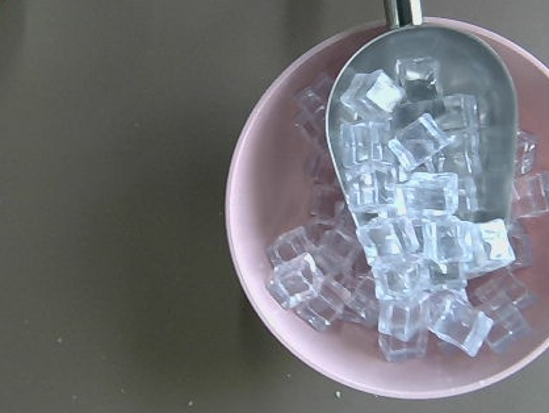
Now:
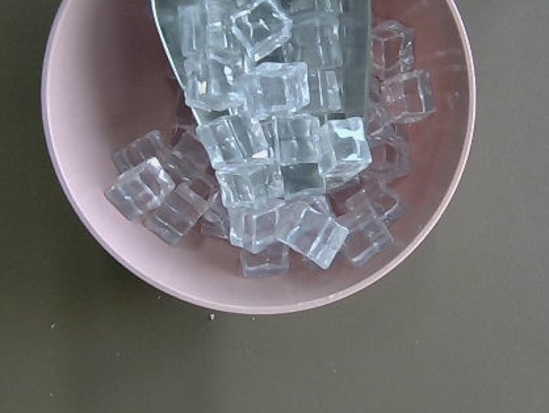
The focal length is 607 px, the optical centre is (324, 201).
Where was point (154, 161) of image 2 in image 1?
[307, 255]
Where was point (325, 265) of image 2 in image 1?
[472, 352]
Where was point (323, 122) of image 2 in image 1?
[472, 226]
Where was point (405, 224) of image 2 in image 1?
[536, 313]
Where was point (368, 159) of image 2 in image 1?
[511, 258]
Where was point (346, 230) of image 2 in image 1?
[491, 321]
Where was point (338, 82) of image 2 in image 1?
[476, 185]
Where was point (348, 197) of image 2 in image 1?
[478, 287]
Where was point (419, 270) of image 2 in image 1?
hidden
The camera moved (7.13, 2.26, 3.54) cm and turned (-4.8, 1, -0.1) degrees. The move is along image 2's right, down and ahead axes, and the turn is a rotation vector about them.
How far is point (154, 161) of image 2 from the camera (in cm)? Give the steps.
Match in image 1: (307, 255)
Lens distortion: small
Without the rotation = (307, 255) rotated by (4.8, -1, 0.1) degrees = (296, 204)
Disparity in x = 296 - 154 = 142 px
Pixels from centre = 296 - 324 = -28 px
Depth = (focal length * move right - pixels from centre * move ahead) / disparity = (607 * 7.13 - (-28) * 3.54) / 142 = (4327.91 - (-99.12)) / 142 = 4427.03 / 142 = 31.2 cm
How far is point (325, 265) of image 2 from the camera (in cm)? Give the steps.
Match in image 1: (472, 352)
Lens distortion: small
Without the rotation = (472, 352) rotated by (4.8, -1, 0.1) degrees = (458, 299)
Disparity in x = 458 - 325 = 133 px
Pixels from centre = 458 - 324 = 134 px
Depth = (focal length * move right - pixels from centre * move ahead) / disparity = (607 * 7.13 - 134 * 3.54) / 133 = (4327.91 - 474.36) / 133 = 3853.55 / 133 = 29.0 cm
